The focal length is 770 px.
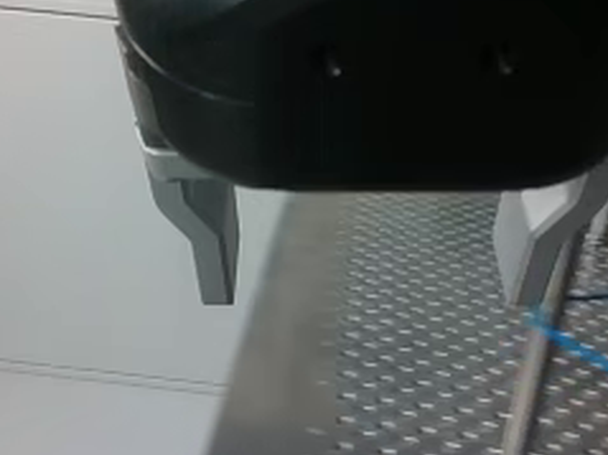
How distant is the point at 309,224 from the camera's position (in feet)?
1.954

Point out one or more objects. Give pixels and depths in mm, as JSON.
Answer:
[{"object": "upright post", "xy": [527, 405], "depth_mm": 301}]

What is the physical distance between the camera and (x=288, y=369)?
41.7 cm

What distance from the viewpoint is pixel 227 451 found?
353mm

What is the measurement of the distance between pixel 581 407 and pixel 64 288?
3.811 feet

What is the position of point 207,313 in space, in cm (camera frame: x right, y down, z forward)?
(-17.6, 15.8, 140.5)

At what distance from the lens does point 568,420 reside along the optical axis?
0.394 metres

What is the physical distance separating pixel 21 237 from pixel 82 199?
5.63 inches

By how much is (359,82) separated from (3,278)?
144.6cm

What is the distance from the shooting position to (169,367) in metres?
1.462

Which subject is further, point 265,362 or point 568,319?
point 568,319

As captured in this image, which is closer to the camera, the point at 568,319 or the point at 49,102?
the point at 568,319

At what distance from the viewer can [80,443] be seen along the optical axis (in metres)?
1.324

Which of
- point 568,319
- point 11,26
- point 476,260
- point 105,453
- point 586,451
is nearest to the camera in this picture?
point 586,451

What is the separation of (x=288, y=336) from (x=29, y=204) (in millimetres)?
1016

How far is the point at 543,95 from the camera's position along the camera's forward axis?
8.4cm

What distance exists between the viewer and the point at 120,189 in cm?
131.8

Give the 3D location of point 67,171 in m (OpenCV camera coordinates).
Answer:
(-0.398, -0.094, 1.311)
